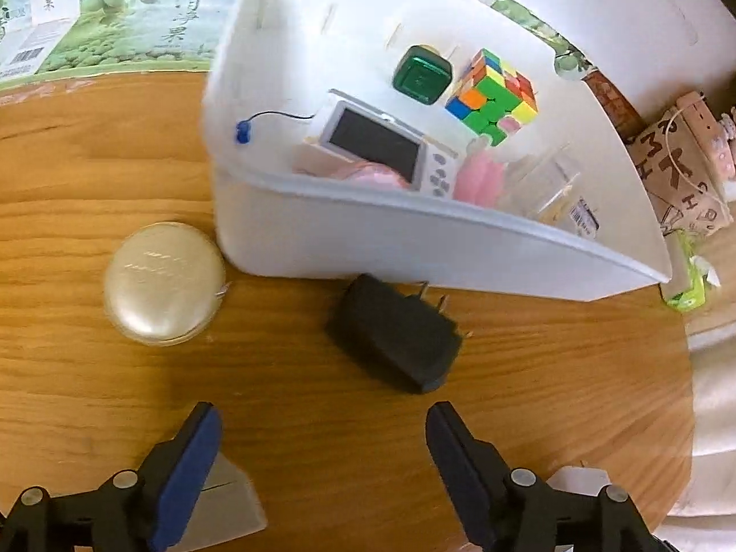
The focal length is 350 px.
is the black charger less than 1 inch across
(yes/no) no
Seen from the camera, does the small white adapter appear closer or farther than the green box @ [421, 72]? closer
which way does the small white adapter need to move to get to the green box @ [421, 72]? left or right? right
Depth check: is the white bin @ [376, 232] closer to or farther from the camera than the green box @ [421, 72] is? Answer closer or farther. closer
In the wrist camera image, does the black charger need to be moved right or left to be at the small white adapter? left
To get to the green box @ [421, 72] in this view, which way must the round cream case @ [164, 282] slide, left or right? right
